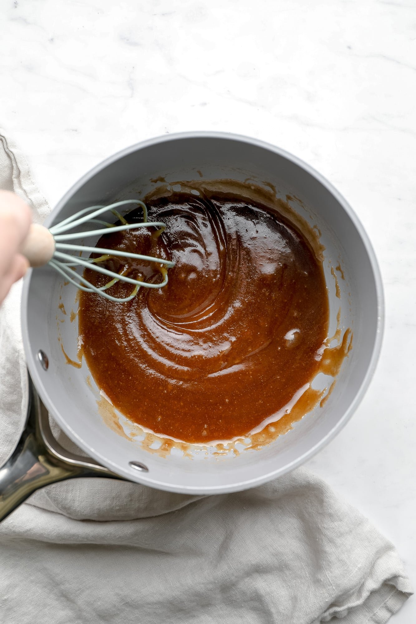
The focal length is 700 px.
Input: please estimate depth for the saucepan rim
(Unit: mm)
Output: 419
Input: Give me the depth of the wooden whisk handle at <38, 246>. (Unit: mm)
Output: 373
Input: Can you tell if point <17, 123> is more than 1200mm away from the camera? Yes or no?
Output: no
Input: What's the 3D distance the saucepan rim at <338, 420> to point <156, 82>? (Unit: mm)
Output: 272
